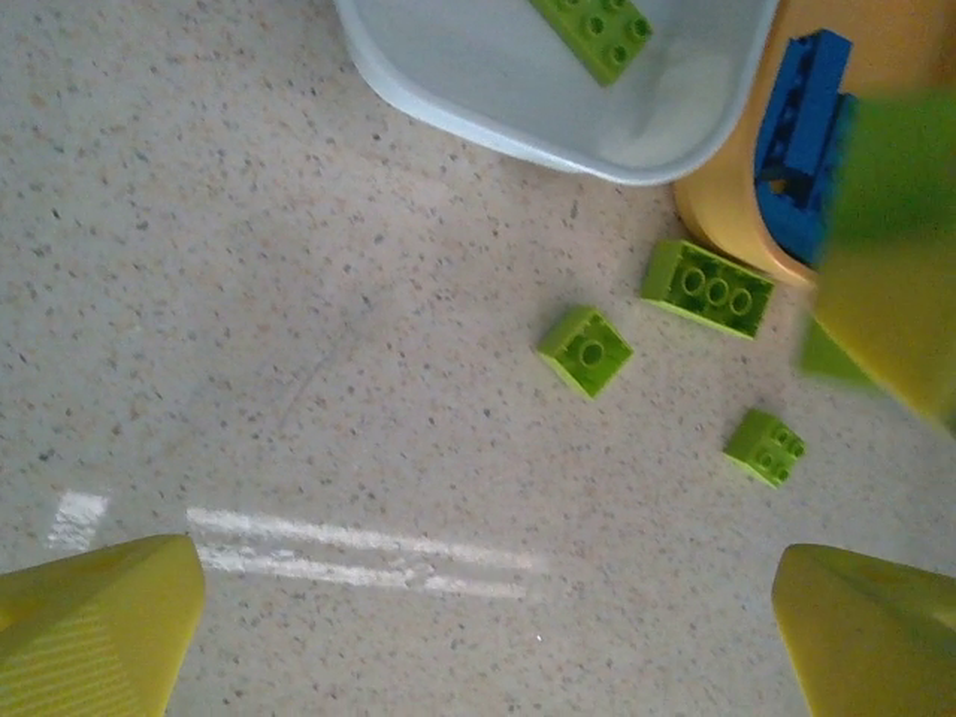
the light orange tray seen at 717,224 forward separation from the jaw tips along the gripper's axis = 19.6 centimetres
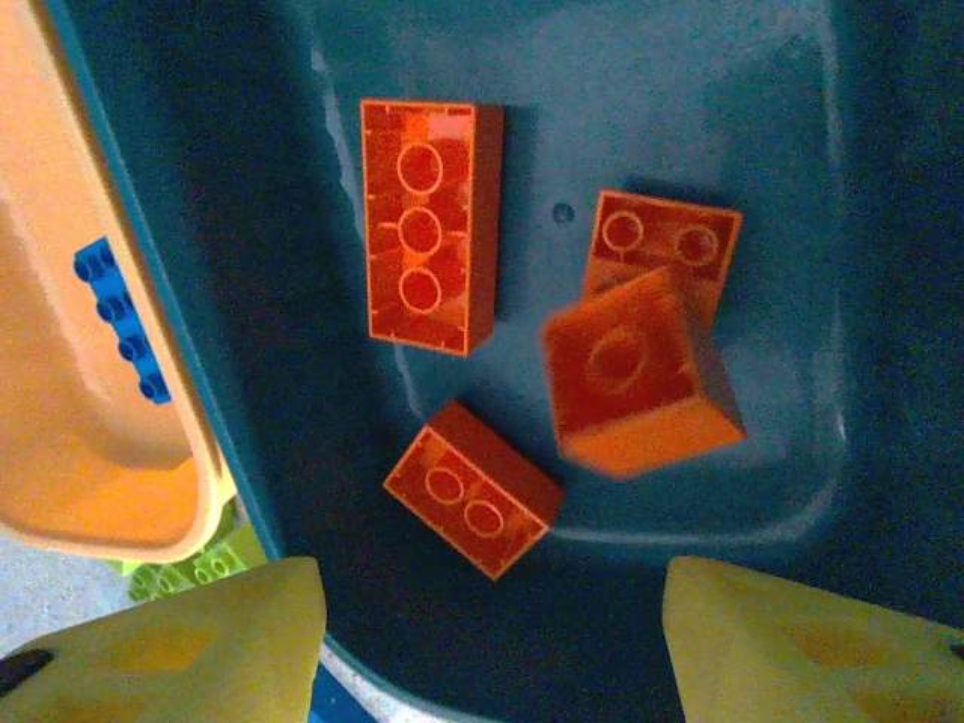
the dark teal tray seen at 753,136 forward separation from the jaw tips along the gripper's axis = 7.8 centimetres
